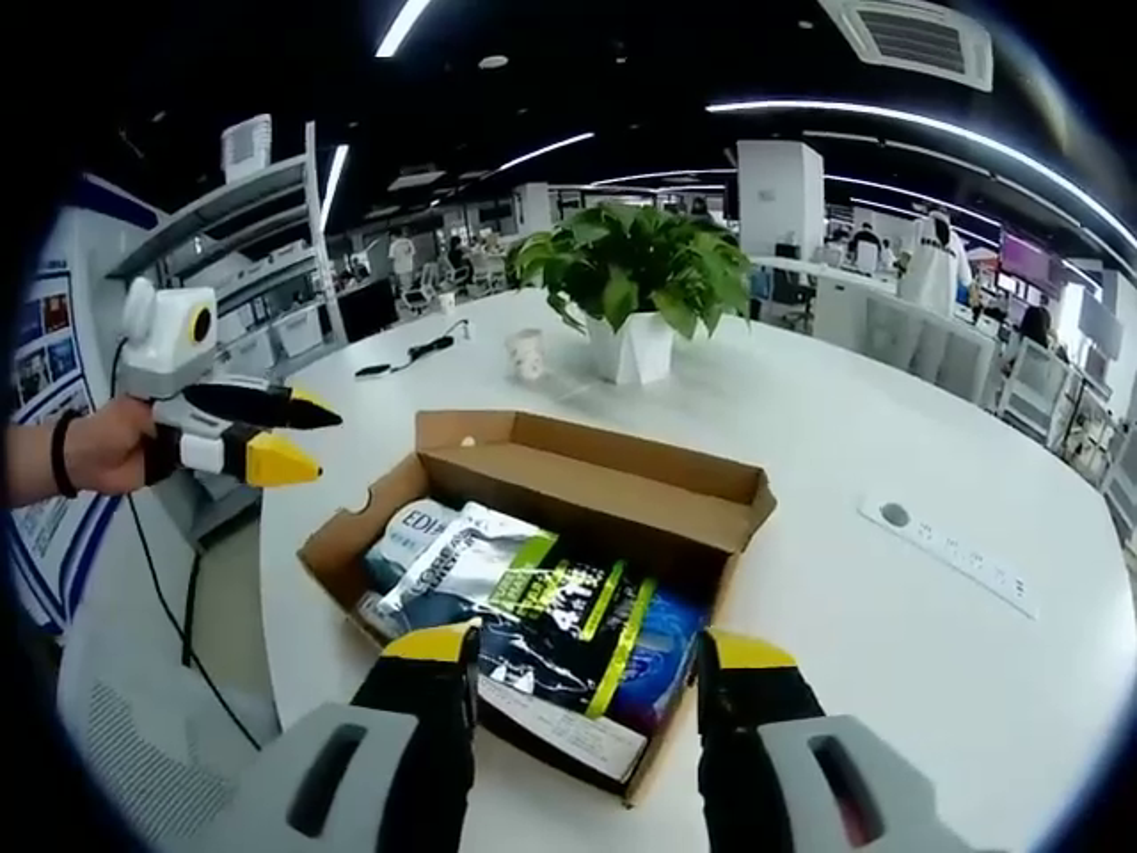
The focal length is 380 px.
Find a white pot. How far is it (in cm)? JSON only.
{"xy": [633, 356], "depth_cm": 57.8}
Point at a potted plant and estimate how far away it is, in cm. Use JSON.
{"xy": [649, 274], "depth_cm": 48.8}
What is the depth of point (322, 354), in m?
1.480
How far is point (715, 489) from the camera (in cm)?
35.4
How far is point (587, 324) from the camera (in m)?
0.576
